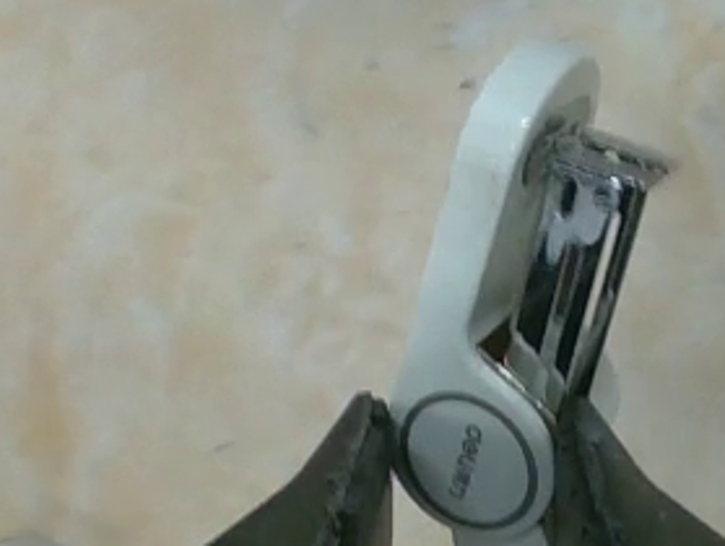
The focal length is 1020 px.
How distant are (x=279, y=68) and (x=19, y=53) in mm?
147

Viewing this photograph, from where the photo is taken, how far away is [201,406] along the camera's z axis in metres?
0.32

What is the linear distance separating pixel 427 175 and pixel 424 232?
0.02m

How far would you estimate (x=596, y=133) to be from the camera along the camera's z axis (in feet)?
0.44

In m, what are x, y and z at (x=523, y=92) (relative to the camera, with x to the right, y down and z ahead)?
(0.019, -0.022, 0.121)

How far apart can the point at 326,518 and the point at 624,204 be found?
59mm

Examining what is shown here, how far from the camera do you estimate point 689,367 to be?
22.3 cm

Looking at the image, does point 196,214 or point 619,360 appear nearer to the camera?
point 619,360

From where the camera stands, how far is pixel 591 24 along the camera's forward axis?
251mm

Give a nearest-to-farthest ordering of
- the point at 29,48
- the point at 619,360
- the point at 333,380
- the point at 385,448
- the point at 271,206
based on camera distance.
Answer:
the point at 385,448 < the point at 619,360 < the point at 333,380 < the point at 271,206 < the point at 29,48

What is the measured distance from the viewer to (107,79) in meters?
0.38

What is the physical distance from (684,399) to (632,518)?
0.449ft

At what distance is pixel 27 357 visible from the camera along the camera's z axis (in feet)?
1.27

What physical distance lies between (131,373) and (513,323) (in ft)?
0.77

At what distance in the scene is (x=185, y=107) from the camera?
0.35 meters

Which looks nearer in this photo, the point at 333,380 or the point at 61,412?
the point at 333,380

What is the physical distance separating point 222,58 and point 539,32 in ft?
0.39

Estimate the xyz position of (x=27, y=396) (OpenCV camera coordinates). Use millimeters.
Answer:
(-121, 45, 384)

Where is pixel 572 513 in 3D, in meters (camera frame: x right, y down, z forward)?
(0.022, 0.026, 0.106)

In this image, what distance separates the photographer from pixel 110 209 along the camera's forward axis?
367 mm

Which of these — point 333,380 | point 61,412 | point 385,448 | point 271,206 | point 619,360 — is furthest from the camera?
point 61,412

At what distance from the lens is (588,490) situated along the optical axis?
0.340 ft

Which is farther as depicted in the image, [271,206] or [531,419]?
[271,206]
